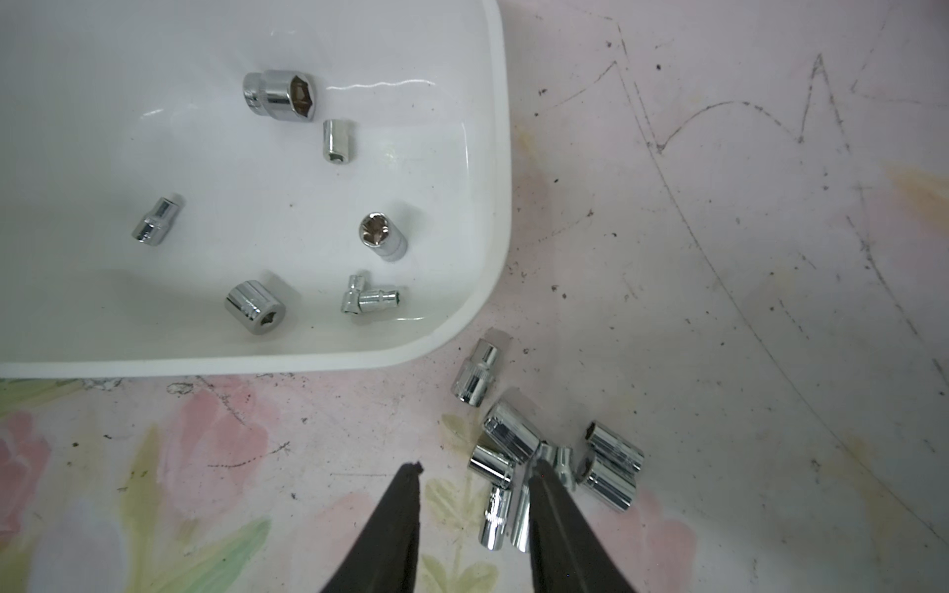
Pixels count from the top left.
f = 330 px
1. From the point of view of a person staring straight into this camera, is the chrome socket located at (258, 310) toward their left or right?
Right.
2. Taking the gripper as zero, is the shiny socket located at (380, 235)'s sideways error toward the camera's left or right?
Left.
